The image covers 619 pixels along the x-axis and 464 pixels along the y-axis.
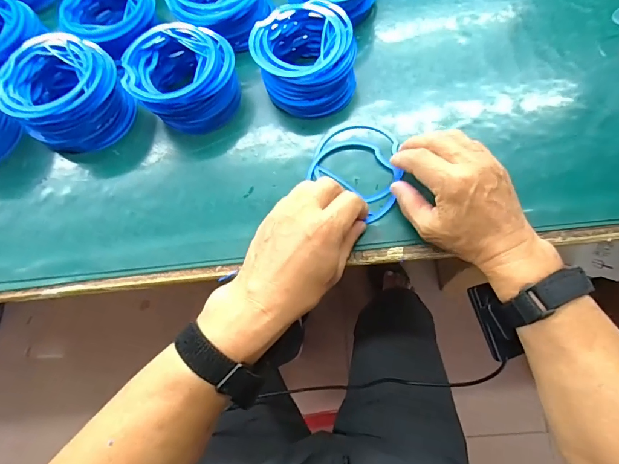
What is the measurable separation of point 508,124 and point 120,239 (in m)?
0.414

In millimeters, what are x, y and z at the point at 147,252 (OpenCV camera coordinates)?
(-157, 20, 399)

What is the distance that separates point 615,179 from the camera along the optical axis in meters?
0.355

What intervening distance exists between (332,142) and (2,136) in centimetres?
36.0

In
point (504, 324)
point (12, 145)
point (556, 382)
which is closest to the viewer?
point (556, 382)

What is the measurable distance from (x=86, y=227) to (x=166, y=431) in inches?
9.26

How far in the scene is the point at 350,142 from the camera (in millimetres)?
409

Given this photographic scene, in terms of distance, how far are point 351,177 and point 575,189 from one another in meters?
0.222

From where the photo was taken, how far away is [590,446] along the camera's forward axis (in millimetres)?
252

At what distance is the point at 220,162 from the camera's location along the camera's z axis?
42.7cm

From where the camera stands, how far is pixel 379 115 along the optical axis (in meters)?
0.421

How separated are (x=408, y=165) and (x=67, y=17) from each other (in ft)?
1.415

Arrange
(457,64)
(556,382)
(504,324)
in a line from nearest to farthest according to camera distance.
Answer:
1. (556,382)
2. (504,324)
3. (457,64)

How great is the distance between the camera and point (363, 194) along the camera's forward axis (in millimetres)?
389

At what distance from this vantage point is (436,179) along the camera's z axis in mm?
310

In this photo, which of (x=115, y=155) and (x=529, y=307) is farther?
(x=115, y=155)

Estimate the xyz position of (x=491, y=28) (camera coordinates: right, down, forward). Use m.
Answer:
(0.215, -0.240, 0.438)

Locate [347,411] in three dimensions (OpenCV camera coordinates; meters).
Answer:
(0.057, 0.262, 0.566)

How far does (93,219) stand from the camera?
421mm

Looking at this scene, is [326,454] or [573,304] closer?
[573,304]

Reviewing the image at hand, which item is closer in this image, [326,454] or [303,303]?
[303,303]

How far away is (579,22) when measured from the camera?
1.377 ft

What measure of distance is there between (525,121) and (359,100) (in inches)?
7.00
